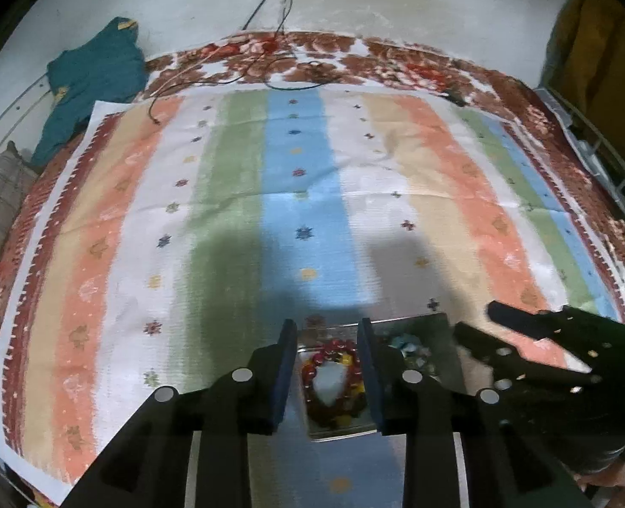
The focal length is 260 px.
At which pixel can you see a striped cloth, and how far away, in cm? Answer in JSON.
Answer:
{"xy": [297, 205], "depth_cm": 35.6}

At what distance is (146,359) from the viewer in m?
0.228

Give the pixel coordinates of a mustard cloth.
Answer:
[595,47]

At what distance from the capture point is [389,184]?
0.385 meters

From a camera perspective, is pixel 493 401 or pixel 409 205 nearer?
pixel 493 401

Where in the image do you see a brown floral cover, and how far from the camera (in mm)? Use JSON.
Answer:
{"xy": [390, 64], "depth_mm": 659}

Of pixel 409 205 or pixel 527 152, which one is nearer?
pixel 409 205

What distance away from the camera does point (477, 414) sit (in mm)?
58

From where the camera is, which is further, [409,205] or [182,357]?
[409,205]

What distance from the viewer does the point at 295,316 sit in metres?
0.276

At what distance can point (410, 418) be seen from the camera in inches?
2.56

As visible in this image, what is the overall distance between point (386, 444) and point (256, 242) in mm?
272

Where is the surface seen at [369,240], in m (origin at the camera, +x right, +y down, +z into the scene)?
(0.073, -0.017, 0.331)

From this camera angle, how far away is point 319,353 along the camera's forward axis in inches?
9.67

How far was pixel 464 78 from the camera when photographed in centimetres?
67.0

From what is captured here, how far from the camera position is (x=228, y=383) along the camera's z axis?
0.256 feet

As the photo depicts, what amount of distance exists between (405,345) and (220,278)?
0.720ft

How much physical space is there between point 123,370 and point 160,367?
0.178ft

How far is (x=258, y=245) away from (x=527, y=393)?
302 mm

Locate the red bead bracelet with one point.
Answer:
(332,377)

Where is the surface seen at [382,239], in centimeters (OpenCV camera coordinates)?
(9.0, -1.9, 33.3)
